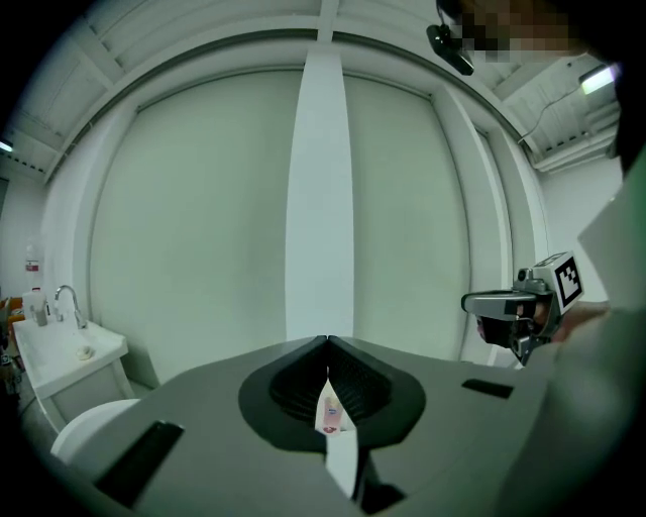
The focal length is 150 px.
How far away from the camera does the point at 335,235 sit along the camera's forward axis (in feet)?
1.45

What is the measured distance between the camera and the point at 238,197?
1.813 ft

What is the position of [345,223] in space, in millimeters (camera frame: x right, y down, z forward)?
(61, -108, 448)

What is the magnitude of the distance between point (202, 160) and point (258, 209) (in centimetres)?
42.3

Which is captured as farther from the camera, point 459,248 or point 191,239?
point 459,248

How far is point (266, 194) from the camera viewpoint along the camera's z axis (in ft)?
1.86

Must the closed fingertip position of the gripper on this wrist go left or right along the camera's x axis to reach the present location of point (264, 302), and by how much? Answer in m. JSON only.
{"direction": "left", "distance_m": 0.238}

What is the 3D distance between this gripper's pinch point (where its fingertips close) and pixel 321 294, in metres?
0.32

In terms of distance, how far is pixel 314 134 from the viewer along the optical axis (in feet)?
1.48

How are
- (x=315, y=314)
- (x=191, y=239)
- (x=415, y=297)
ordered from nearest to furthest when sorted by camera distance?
(x=315, y=314) → (x=191, y=239) → (x=415, y=297)

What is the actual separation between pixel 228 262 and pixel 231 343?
0.34 meters

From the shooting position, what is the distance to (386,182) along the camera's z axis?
0.66 metres

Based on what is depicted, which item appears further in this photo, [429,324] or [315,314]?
[429,324]

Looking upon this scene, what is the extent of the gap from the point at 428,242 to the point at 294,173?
676 mm

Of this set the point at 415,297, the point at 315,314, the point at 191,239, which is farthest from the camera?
the point at 415,297

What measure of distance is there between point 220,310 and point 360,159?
2.990ft

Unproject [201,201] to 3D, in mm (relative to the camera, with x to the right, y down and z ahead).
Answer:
(-533, -251, 529)

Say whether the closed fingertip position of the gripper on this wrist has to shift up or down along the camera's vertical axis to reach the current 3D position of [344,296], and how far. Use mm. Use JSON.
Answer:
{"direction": "down", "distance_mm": 54}

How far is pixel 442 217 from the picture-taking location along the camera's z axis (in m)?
0.69

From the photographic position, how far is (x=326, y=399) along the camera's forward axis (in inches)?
15.60

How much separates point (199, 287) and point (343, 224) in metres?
0.61

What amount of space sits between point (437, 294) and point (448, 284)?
3.77 inches

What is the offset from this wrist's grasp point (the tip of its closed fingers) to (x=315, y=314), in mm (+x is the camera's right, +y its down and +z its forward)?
(-36, 105, 314)

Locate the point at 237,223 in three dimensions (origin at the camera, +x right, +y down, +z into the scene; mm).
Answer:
(-346, -143, 549)

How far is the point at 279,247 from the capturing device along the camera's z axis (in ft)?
1.85

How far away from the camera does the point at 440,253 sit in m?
0.68

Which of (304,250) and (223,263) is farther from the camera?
(223,263)
